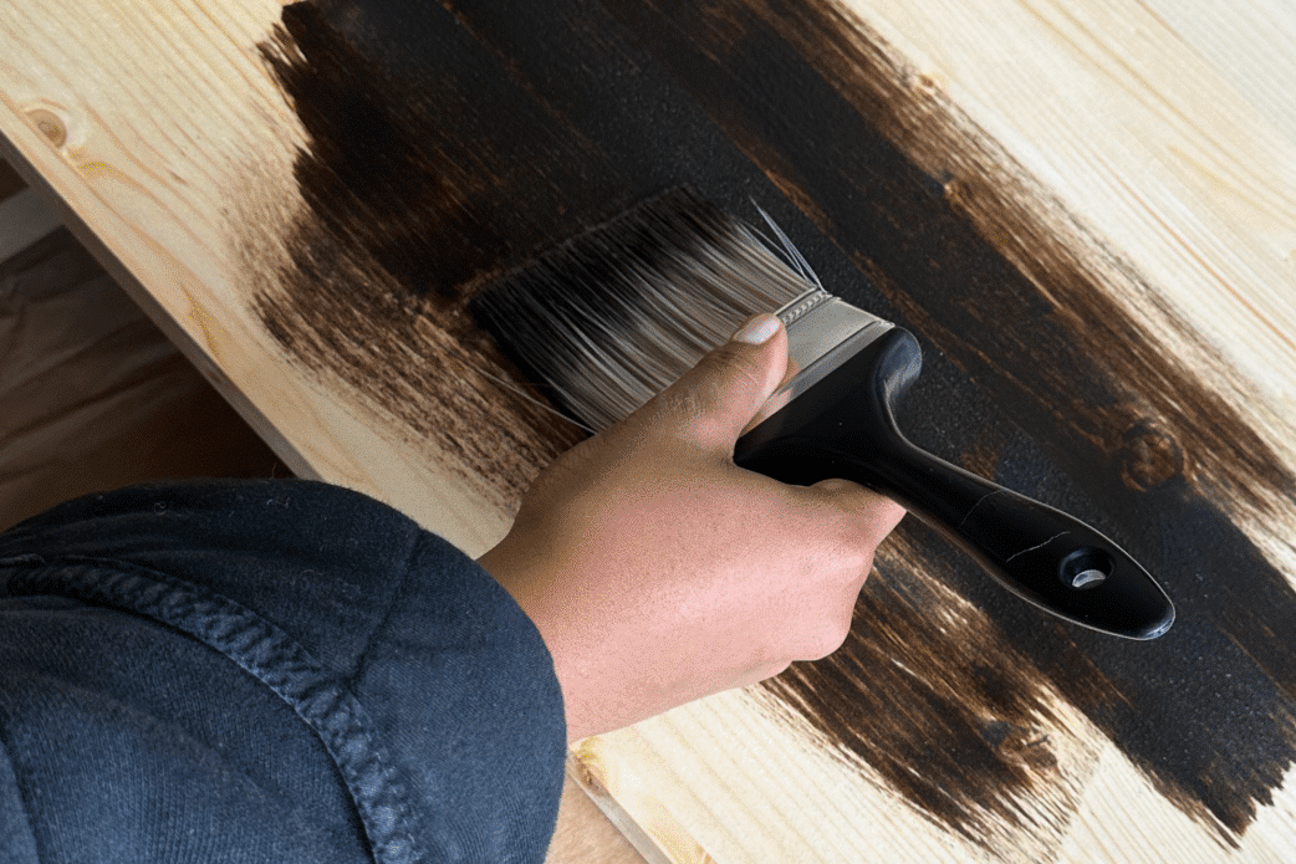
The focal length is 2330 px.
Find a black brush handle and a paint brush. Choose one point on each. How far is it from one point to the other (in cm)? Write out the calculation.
Black brush handle: at (953, 496), depth ≈ 66.7 cm
Paint brush: at (823, 400), depth ≈ 69.8 cm
Offset across the image ≈ 4.6 cm
Depth offset = 69.8 - 66.7 = 3.1 cm
Distance = sqrt(offset across the image^2 + depth offset^2) = sqrt(4.6^2 + 3.1^2) = 5.5 cm
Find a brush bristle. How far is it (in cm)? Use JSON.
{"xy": [634, 301], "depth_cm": 73.9}
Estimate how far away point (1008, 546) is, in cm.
65.3
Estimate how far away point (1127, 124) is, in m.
0.824
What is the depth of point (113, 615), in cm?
57.3
